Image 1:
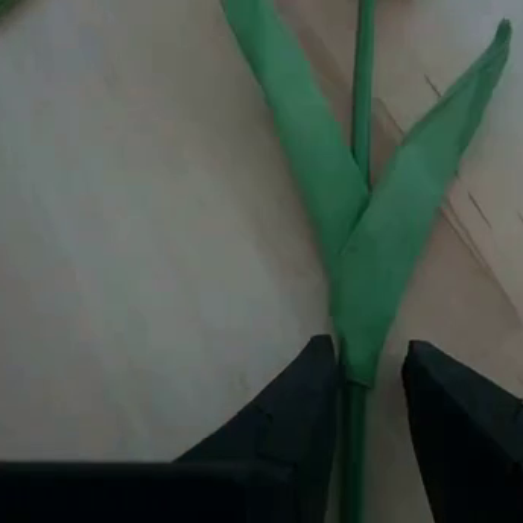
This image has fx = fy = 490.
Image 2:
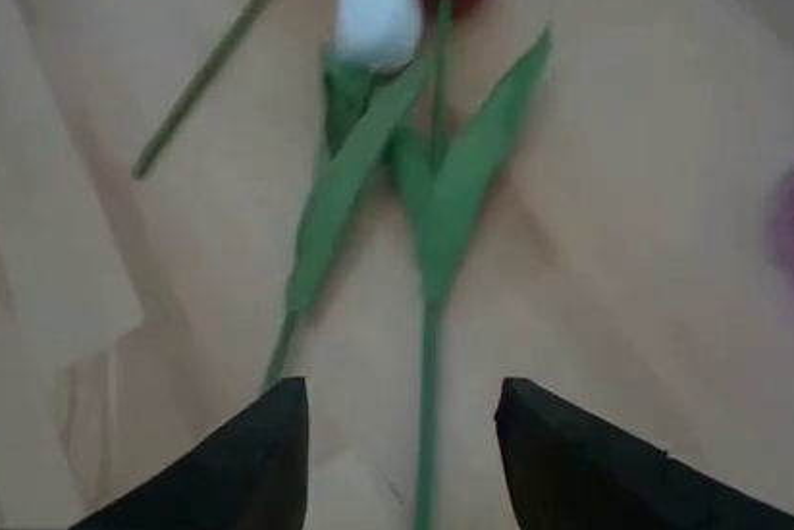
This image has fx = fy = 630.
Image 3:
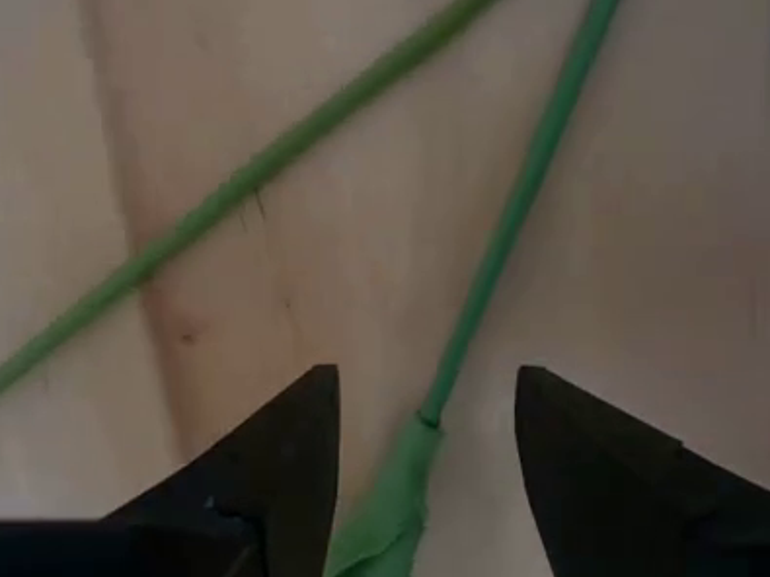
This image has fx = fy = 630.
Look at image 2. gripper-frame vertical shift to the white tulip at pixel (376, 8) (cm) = 7.4 up
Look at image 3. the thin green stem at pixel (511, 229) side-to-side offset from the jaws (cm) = 1.5 right
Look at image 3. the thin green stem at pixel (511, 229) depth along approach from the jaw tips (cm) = 2.2
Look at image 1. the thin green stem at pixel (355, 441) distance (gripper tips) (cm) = 1.8
